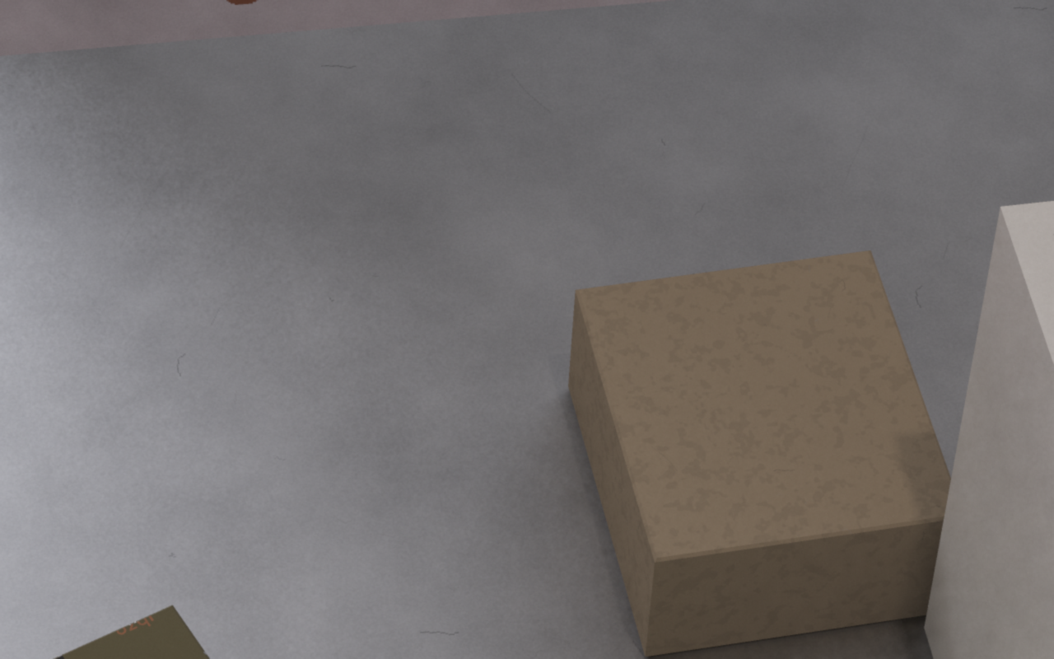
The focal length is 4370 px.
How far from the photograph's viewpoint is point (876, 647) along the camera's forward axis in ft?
3.895

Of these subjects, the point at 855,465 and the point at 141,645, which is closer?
the point at 141,645

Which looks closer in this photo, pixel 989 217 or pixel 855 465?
pixel 855 465

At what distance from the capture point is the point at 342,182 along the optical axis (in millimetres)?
1291

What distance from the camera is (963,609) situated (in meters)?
1.146

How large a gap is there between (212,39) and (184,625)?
37.2 cm

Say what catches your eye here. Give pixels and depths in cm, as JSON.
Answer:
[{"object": "box", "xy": [758, 451], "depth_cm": 117.5}]

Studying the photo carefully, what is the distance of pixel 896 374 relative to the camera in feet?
3.919

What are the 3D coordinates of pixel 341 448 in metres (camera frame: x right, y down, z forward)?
(-0.052, 0.033, 1.225)

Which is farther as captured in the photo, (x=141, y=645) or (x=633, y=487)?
(x=633, y=487)

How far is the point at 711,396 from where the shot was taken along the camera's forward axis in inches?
46.72

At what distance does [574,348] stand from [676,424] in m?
0.056

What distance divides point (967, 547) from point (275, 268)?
9.54 inches

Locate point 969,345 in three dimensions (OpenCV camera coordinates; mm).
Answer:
(127, 5, 1260)

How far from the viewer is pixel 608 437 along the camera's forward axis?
1192 millimetres

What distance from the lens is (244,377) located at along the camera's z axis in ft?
4.070

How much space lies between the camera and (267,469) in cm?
121.9

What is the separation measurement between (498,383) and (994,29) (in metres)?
0.212
